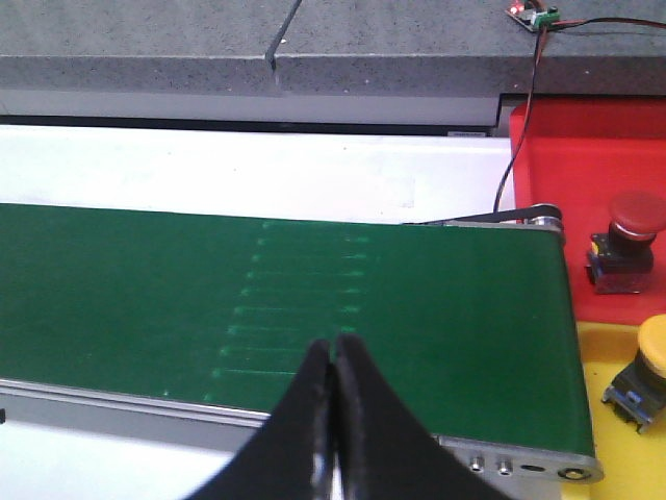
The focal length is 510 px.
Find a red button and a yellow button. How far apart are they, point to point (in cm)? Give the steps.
Red button: at (639, 210), depth ≈ 33.7 cm
Yellow button: at (652, 330), depth ≈ 28.2 cm
Offset across the image ≈ 7.3 cm
Depth offset = 33.7 - 28.2 = 5.5 cm
Straight-line distance = √(offset across the image² + depth offset²) = √(7.3² + 5.5²) = 9.1 cm
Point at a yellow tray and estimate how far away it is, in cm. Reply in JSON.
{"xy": [632, 457], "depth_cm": 30.9}
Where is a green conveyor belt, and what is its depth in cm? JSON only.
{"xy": [174, 306], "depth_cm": 34.2}
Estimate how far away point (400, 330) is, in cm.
31.0
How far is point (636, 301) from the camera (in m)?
0.377
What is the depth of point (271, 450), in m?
0.071
